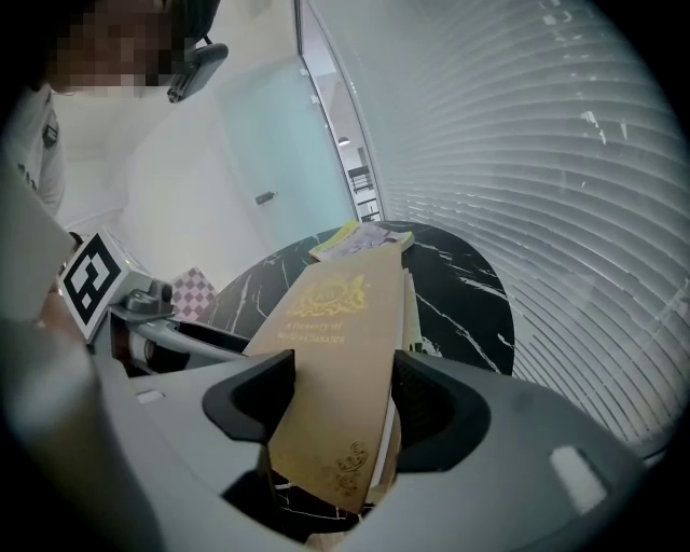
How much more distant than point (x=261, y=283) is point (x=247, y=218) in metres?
0.992
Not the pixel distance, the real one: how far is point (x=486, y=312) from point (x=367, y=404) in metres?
0.200
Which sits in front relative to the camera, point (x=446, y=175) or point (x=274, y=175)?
point (x=446, y=175)
